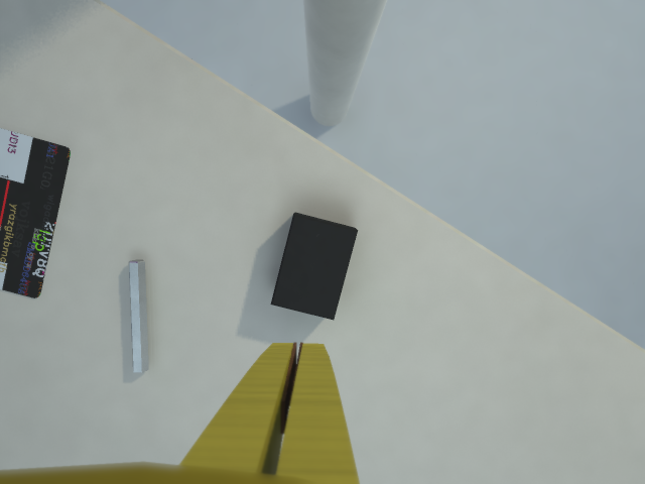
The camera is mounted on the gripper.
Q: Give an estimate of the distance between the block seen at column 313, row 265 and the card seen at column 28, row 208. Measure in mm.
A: 159
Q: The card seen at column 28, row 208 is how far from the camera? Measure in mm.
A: 216
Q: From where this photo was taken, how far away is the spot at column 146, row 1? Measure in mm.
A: 919
